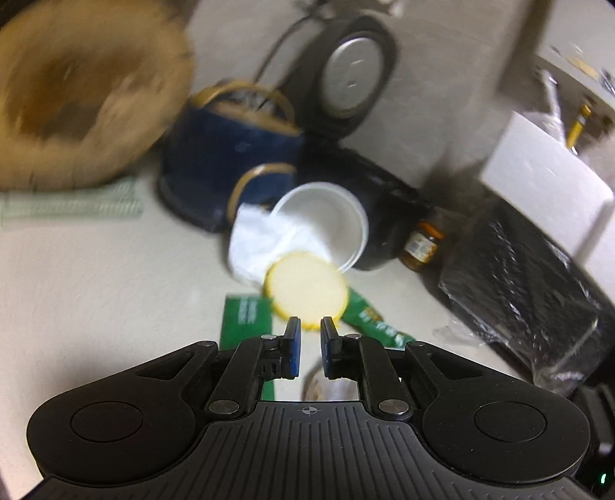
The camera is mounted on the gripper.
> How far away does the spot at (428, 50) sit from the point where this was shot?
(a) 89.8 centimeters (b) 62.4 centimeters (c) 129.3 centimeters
b
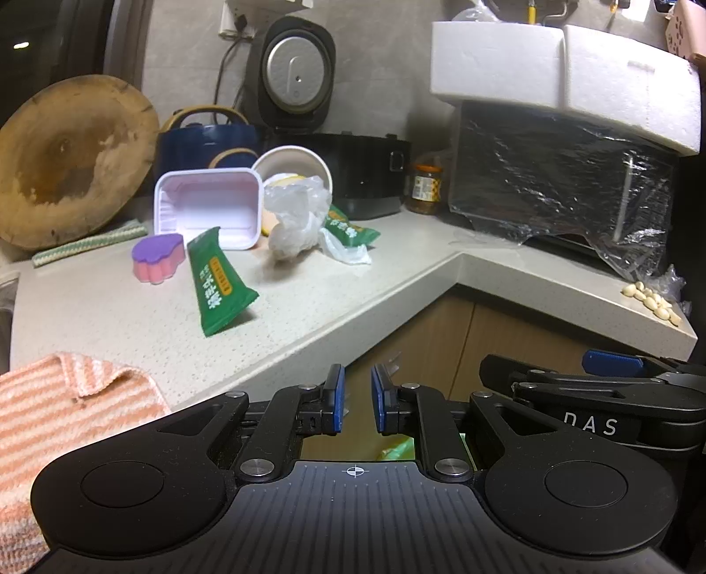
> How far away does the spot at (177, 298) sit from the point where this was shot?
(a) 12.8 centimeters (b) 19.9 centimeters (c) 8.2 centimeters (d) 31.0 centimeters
d
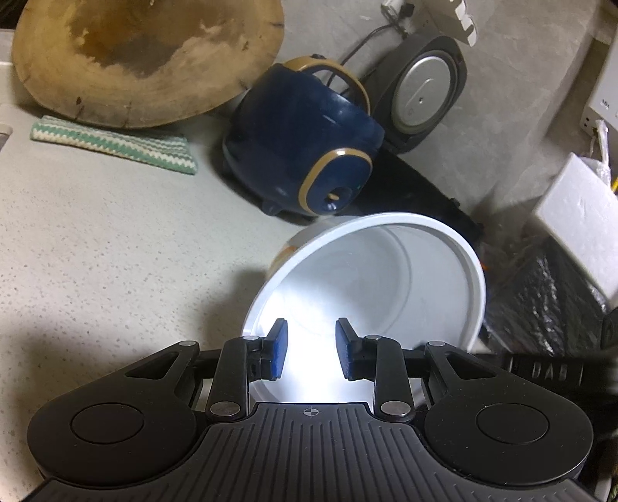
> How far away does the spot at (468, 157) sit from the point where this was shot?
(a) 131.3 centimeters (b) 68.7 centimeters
b
